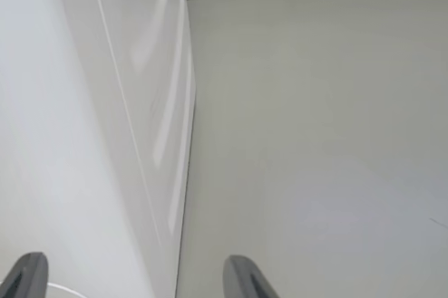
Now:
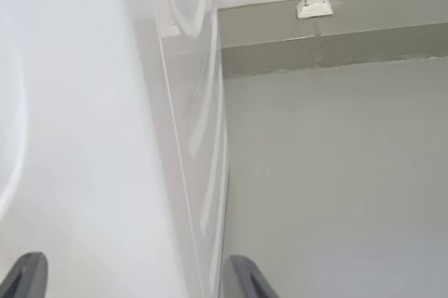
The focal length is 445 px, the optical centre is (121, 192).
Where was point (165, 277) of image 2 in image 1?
[107, 218]
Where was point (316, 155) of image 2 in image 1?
[289, 80]
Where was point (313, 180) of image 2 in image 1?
[286, 107]
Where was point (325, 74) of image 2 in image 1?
out of view
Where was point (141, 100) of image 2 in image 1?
out of view
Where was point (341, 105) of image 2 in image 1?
[317, 25]
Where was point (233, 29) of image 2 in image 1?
out of view
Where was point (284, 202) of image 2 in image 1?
[254, 132]
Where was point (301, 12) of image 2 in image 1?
out of view
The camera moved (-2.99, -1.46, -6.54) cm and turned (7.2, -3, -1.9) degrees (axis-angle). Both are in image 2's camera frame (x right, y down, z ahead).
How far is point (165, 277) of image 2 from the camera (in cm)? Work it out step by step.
Match in image 1: (107, 218)
Lens distortion: small
Corrected for the turn = (107, 218) rotated by (-7.2, 3, 1.9) degrees = (128, 275)
Shift in x = 128 - 165 = -37 px
Pixels from centre = 128 - 121 = 7 px
Depth = (focal length × move right - pixels from centre × move ahead) / shift = (445 × (-2.99) - 7 × (-6.54)) / (-37) = (-1330.55 - (-45.78)) / (-37) = -1284.77 / (-37) = 34.7 cm
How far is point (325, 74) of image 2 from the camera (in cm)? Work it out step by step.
Match in image 1: out of view, so can't triangulate
Estimated depth ≈ 90.1 cm
